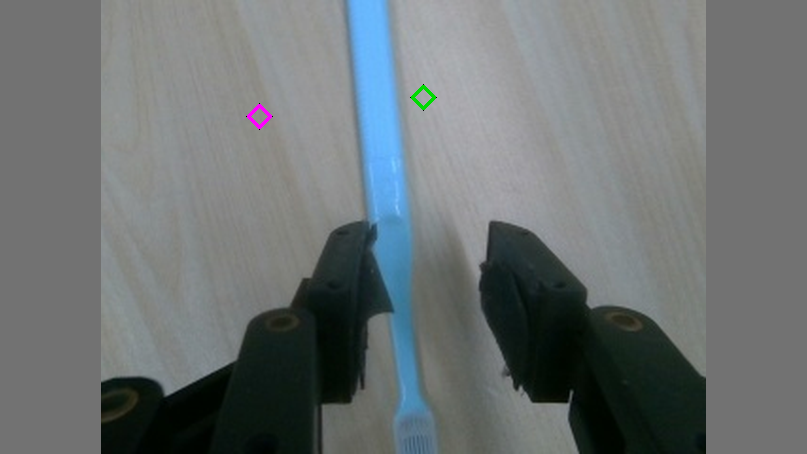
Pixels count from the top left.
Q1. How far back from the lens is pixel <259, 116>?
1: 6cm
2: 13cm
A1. 2

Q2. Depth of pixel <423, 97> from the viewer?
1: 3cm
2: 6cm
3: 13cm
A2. 3

